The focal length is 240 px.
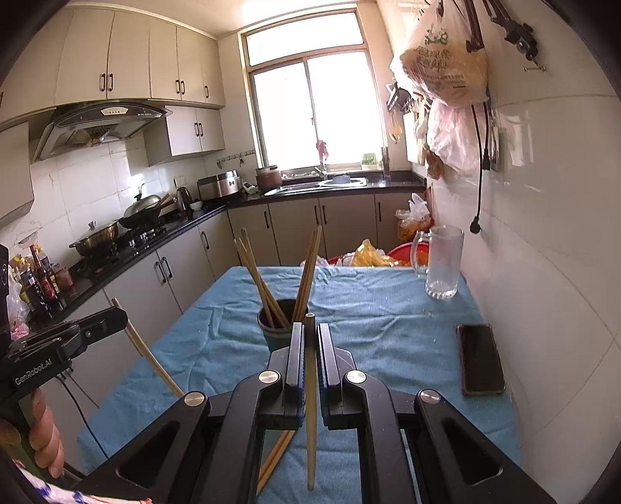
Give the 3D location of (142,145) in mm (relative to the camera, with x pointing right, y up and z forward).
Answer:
(-1301, 970, 1374)

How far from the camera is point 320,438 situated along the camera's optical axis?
10.17 inches

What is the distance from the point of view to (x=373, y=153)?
1805mm

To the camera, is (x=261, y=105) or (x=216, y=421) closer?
(x=216, y=421)

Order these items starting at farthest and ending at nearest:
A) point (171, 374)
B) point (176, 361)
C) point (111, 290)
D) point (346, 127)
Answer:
1. point (346, 127)
2. point (111, 290)
3. point (176, 361)
4. point (171, 374)

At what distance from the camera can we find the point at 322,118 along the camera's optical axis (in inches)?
70.94

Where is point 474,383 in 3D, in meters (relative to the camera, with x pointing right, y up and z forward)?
(0.258, -0.177, 0.267)

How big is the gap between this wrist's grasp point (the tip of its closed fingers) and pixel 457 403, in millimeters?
301

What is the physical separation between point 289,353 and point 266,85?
2.45m

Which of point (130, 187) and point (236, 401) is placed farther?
point (130, 187)

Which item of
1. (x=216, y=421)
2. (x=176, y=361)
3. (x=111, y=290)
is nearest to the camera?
(x=216, y=421)

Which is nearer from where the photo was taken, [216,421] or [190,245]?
[216,421]

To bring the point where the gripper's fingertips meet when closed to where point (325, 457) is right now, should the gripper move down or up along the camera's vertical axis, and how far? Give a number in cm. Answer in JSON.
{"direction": "down", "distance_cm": 20.5}

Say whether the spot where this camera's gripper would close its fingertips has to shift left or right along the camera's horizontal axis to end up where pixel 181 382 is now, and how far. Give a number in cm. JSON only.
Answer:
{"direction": "left", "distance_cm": 23.3}

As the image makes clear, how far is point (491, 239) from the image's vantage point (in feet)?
1.70

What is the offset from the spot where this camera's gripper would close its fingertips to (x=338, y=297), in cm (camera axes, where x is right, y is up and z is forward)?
(7.3, -3.3, 42.1)

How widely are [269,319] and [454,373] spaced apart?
0.32 m

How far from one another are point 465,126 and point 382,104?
1.39 metres

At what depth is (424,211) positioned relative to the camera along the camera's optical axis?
1139mm

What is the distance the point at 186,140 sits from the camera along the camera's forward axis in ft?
4.95

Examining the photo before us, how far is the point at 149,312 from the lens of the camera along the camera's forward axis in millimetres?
1039

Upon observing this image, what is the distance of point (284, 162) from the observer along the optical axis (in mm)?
2097

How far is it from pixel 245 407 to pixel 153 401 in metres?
0.41

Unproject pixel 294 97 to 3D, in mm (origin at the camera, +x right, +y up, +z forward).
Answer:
(-114, 1547, 1763)

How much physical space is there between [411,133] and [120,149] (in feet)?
6.85

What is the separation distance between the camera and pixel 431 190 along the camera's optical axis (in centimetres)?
117.0

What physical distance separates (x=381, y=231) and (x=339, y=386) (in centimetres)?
154.7
